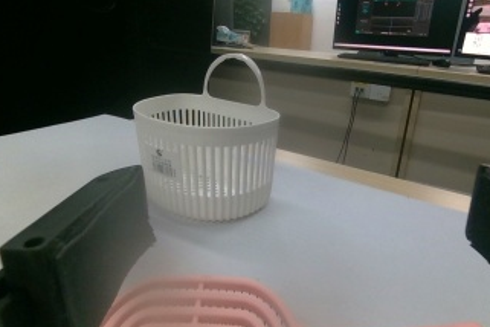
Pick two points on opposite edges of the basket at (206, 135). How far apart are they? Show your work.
True size ≈ 13.8 cm
Edges: (139, 151), (276, 129)
Apparent size = √((276 - 139)² + (151 - 129)²) = 139 px
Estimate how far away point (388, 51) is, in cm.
171.1
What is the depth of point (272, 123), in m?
0.321
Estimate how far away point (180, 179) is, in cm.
31.1
